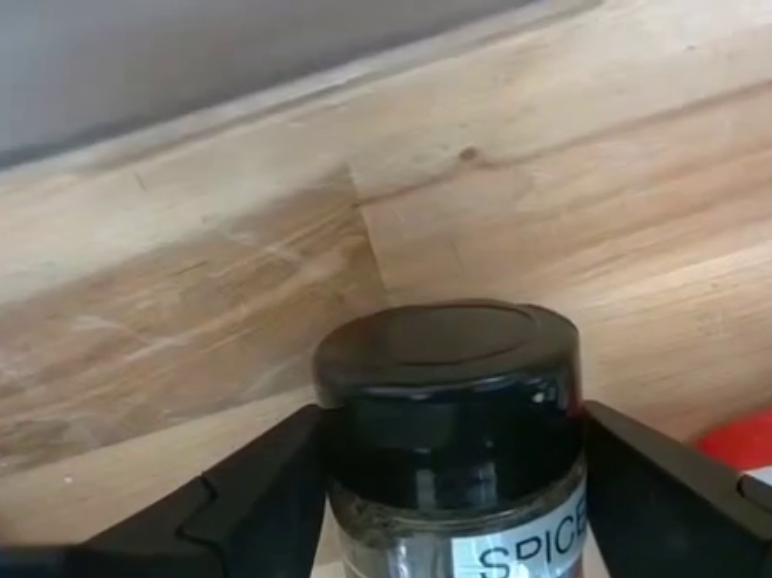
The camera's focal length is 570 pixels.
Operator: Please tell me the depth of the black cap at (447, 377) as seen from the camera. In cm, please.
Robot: 8.3 centimeters
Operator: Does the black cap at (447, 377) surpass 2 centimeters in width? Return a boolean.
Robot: true
